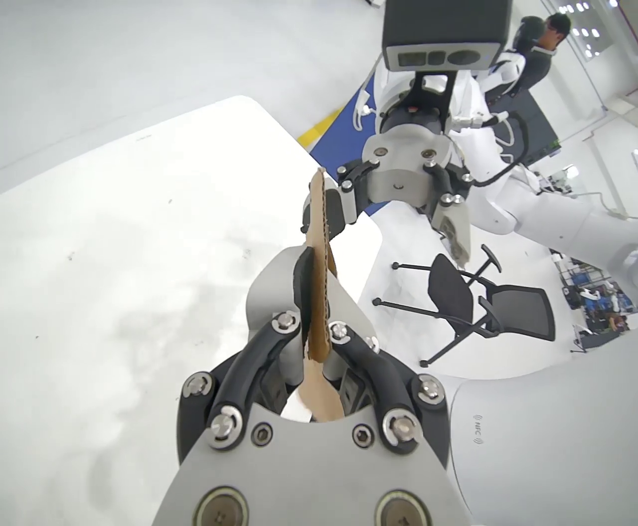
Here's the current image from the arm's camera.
Query: Say the depth of the surface at (x=468, y=117). Measure in cm. Number only.
Result: 22.3
Query: Say the depth of the surface at (x=293, y=261). Measure in cm. Number only.
Result: 11.5
Query: Say the depth of the surface at (x=156, y=295). Measure in cm. Number only.
Result: 36.5
Query: Say the depth of the surface at (x=536, y=300). Measure in cm. Number only.
Result: 137.0
